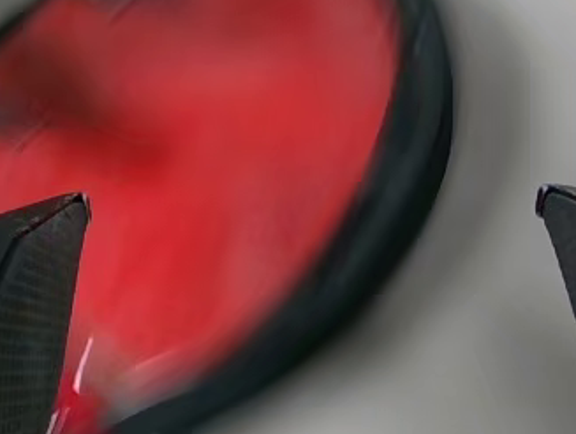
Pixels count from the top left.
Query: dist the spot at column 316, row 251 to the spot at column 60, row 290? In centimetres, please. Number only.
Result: 8.8
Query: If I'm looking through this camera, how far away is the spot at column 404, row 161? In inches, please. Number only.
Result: 6.8
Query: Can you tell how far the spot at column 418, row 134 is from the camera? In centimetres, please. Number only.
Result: 17.4
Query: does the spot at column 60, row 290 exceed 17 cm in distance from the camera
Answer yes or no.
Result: no
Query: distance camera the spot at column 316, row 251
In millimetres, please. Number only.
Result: 172
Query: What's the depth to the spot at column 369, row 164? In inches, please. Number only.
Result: 6.9
